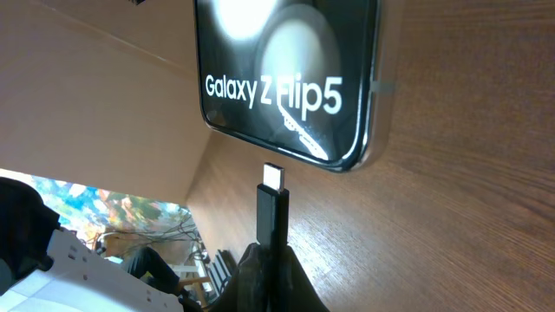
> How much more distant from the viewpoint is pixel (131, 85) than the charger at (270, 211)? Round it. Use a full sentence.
Compared with the charger at (270, 211), pixel (131, 85) is farther from the lens by 24 inches.
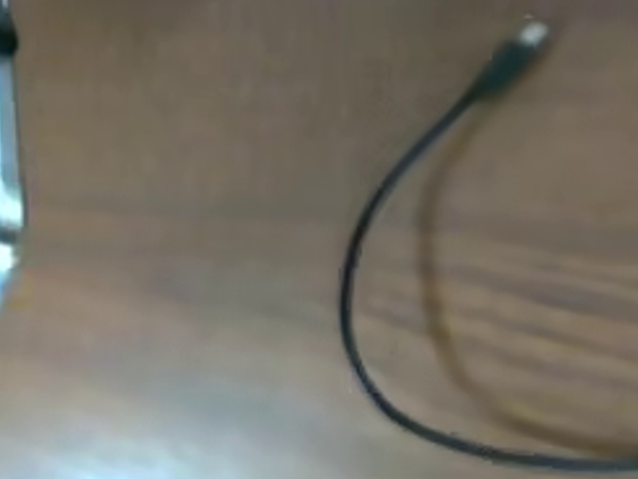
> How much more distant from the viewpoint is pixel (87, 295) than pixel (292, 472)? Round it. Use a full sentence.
Compared with pixel (292, 472), pixel (87, 295) is farther from the lens by 3 inches.
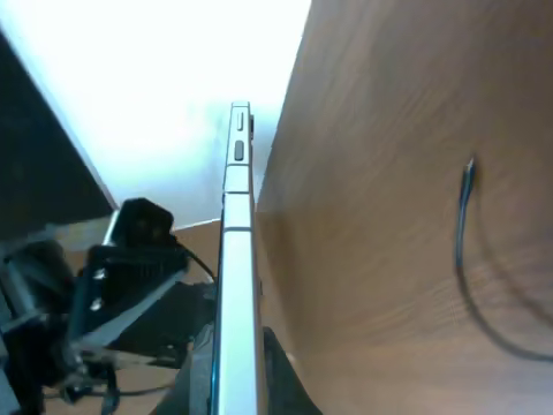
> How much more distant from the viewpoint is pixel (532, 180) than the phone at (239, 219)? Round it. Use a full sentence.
Compared with the phone at (239, 219), pixel (532, 180) is farther from the lens by 6 inches.
